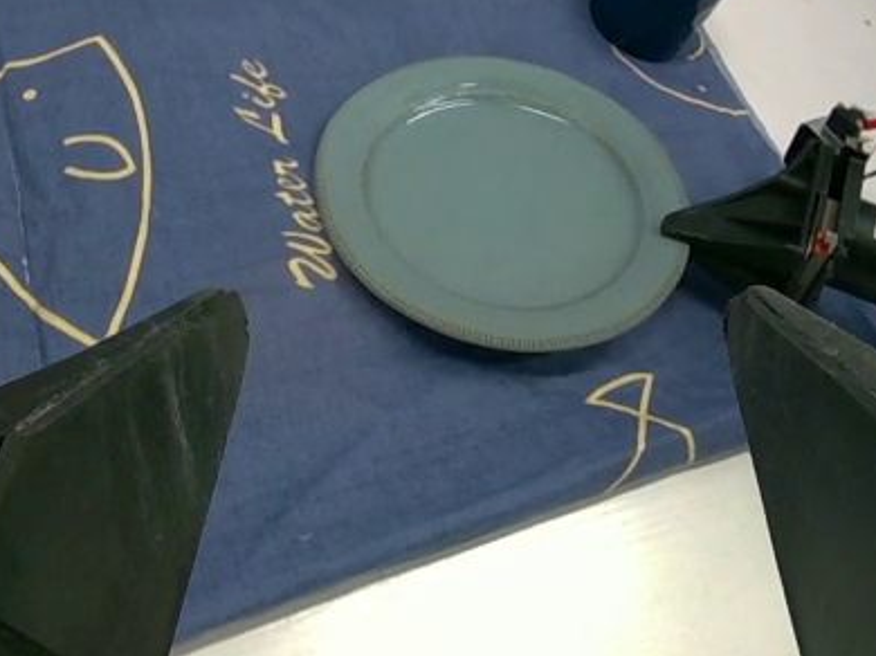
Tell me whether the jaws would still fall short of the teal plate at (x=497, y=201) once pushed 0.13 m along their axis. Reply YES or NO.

YES.

